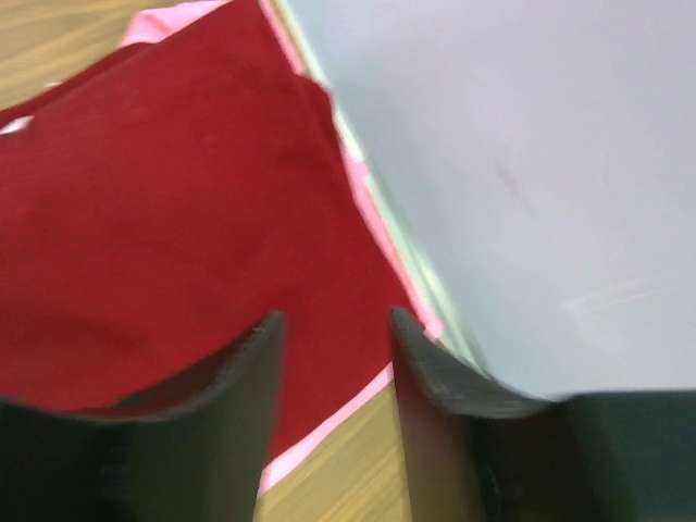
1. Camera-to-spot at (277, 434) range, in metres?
0.243 metres
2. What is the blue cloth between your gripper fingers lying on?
The cloth is dark red, not blue, and it is lying over something pink on a wood-look surface.
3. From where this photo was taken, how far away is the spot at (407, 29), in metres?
0.236 metres
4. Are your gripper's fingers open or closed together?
They are open, with a gap between them.
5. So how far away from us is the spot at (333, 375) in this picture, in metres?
0.256 metres
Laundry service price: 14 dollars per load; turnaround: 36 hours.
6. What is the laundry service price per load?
14 dollars per load
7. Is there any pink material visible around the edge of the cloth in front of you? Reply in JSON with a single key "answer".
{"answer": "yes"}
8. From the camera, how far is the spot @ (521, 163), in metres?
0.231 metres
